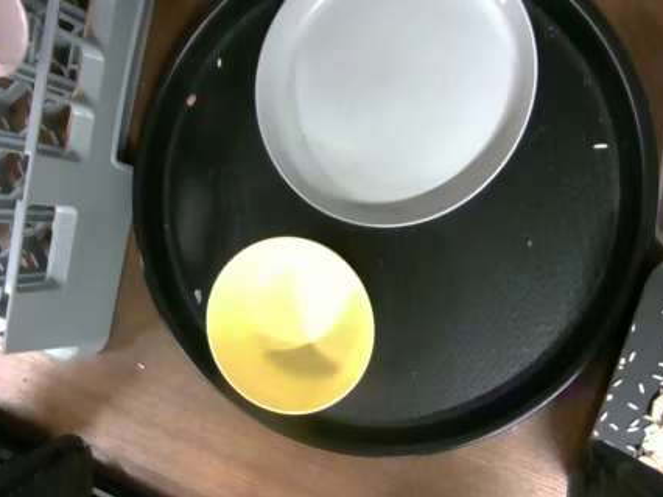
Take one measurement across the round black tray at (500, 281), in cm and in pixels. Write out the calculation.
Physical span ≈ 36.4 cm
Edge pixels: (136, 227), (651, 227)
Apparent span = 651 − 136 = 515 px
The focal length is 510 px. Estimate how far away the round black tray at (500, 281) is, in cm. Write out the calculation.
Distance from the camera = focal length × physical span / apparent span = 510 × 36.4 / 515 = 36.0 cm
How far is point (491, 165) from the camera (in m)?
0.336
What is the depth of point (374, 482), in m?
0.389
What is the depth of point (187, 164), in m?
0.406
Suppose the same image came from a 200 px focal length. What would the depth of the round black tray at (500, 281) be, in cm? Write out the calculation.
Distance from the camera = focal length × physical span / apparent span = 200 × 36.4 / 515 = 14.1 cm
